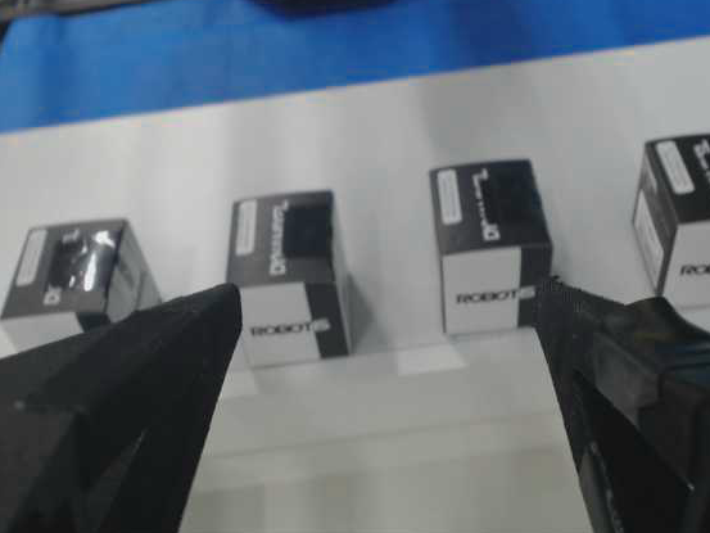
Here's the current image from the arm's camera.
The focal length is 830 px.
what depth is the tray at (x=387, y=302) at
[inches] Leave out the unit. 16.1
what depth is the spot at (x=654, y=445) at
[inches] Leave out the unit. 3.8
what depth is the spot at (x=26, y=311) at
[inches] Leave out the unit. 14.1
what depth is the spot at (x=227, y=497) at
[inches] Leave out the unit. 16.8
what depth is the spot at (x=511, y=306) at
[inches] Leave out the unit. 14.7
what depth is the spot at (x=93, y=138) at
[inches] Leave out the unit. 20.9
